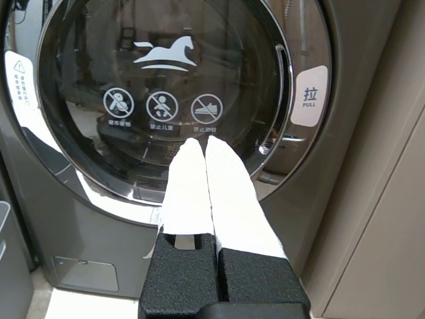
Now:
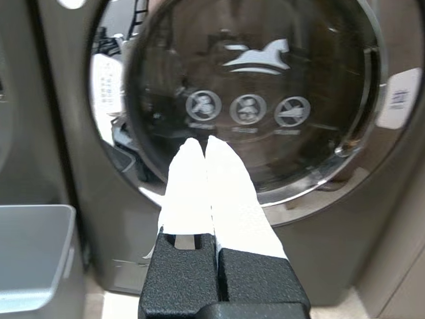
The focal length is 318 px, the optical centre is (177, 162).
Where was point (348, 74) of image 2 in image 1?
[259, 71]
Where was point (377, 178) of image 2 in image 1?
[302, 175]
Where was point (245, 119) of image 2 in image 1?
[160, 116]
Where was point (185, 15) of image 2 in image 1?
[89, 12]
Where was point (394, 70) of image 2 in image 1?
[300, 67]
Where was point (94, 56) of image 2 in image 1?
[6, 53]
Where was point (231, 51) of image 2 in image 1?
[139, 47]
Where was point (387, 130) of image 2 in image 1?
[303, 127]
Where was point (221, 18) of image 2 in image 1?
[125, 15]
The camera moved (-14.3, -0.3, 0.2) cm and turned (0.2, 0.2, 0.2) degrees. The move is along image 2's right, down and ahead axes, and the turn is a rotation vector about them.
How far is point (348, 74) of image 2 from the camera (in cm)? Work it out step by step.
Match in image 1: (259, 71)
Lens distortion: small
Corrected for the turn = (259, 71) rotated by (-0.2, -0.2, -0.2) degrees = (257, 72)
Parallax in x = 257 - 348 = -91 px
Pixels from centre = 257 - 177 = 80 px
Depth = (focal length · move right - pixels from centre · move ahead) / parallax = (318 · (-14.3) - 80 · 0.2) / (-91) = (-4547.4 - 16) / (-91) = -4563.4 / (-91) = 50.1 cm
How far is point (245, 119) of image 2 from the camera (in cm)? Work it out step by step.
Match in image 1: (160, 116)
Lens distortion: small
Corrected for the turn = (160, 116) rotated by (-0.2, -0.2, -0.2) degrees = (159, 117)
Parallax in x = 159 - 245 = -86 px
Pixels from centre = 159 - 177 = -18 px
Depth = (focal length · move right - pixels from centre · move ahead) / parallax = (318 · (-14.3) - (-18) · 0.2) / (-86) = (-4547.4 - (-3.6)) / (-86) = -4543.8 / (-86) = 52.8 cm
